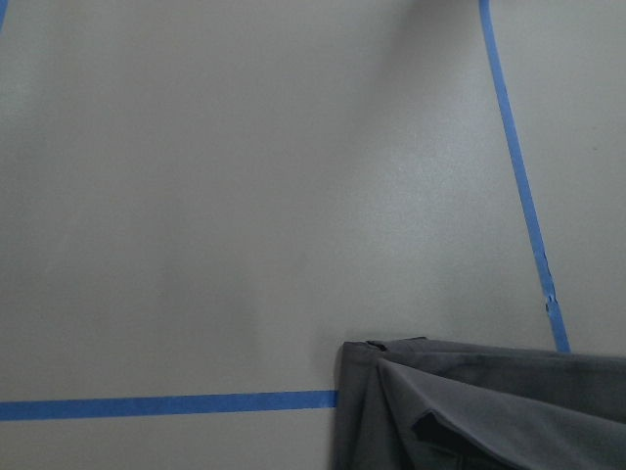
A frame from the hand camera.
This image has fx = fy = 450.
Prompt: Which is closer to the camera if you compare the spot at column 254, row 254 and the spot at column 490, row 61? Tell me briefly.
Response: It looks like the spot at column 254, row 254 is nearer.

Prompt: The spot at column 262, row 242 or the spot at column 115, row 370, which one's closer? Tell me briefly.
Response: Should be the spot at column 115, row 370.

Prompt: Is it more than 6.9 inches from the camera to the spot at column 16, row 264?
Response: Yes

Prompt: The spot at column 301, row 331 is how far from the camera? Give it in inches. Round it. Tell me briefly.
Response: Looks like 11 inches.

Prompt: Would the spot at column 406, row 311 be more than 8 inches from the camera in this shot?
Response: Yes

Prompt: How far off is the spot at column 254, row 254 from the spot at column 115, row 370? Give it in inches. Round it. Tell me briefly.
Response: 4 inches

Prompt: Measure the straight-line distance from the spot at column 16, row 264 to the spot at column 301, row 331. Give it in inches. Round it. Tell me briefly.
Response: Straight line: 7 inches.

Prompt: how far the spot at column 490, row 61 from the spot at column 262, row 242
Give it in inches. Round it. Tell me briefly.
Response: They're about 10 inches apart.

